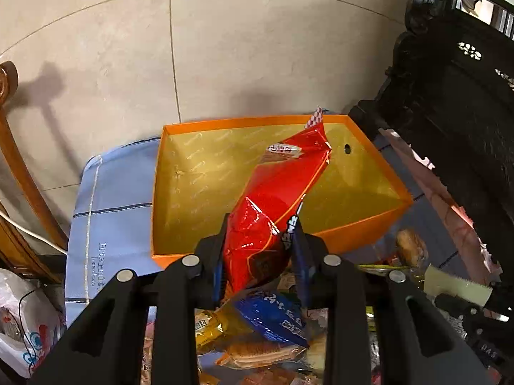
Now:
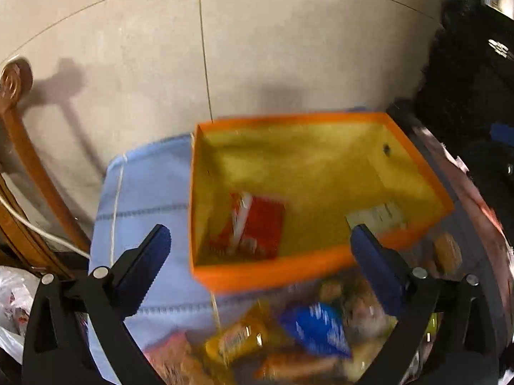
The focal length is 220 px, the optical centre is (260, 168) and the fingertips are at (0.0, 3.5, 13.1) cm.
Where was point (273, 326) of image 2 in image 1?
[233, 317]
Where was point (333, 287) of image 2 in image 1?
[289, 279]
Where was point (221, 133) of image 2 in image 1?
[185, 135]
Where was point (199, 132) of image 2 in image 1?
[165, 134]
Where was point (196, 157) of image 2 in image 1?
[161, 157]
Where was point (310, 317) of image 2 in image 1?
[265, 307]
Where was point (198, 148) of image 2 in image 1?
[163, 149]
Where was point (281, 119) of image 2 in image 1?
[242, 121]
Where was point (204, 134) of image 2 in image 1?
[170, 135]
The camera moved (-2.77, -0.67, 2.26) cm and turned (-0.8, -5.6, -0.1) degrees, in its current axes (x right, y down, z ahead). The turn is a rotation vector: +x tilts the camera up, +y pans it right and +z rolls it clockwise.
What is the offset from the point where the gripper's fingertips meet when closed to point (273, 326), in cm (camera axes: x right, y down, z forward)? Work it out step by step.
Same point in image 1: (233, 317)
Lens distortion: too large to triangulate
Estimated depth ≈ 22.6 cm
Right of the camera ≈ 1.6 cm
Down from the camera ≈ 20.0 cm
From the fingertips = (right, down, depth) - fingertips = (1.6, 20.0, 22.6) - (0.0, 3.5, 13.1) = (1.6, 16.5, 9.5) cm
If I closed now, would that point be between the fingertips? no
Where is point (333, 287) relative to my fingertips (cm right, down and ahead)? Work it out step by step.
Same point in image 1: (289, 279)
Lens distortion: too large to triangulate
Estimated depth ≈ 25.5 cm
Right of the camera ≈ 9.9 cm
Down from the camera ≈ 16.2 cm
From the fingertips = (right, down, depth) - fingertips = (9.9, 16.2, 25.5) - (0.0, 3.5, 13.1) = (9.9, 12.7, 12.4) cm
If I closed now, would that point be between the fingertips? no
